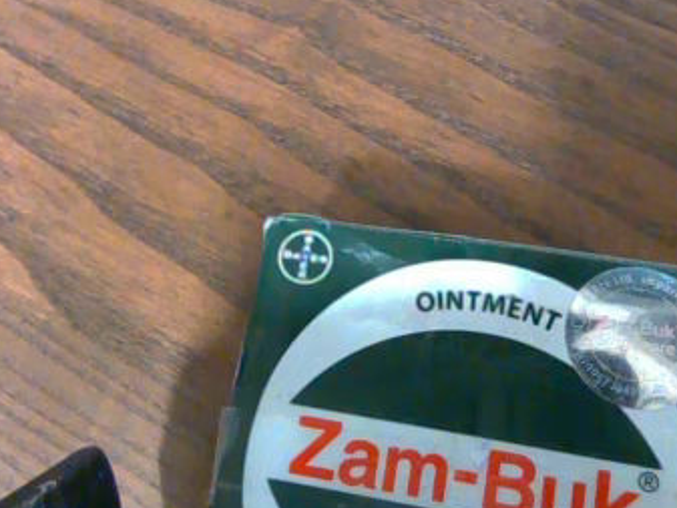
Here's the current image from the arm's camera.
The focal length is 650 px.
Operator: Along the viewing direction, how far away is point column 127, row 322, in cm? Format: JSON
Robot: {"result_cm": 12.2}
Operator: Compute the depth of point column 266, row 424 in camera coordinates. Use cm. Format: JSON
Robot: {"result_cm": 8.6}
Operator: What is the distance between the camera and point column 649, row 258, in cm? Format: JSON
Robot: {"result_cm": 10.3}
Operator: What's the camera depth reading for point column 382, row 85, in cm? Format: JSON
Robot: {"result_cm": 12.2}
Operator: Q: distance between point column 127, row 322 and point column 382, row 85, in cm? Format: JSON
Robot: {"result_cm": 6.4}
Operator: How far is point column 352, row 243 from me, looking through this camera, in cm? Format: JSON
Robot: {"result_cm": 8.9}
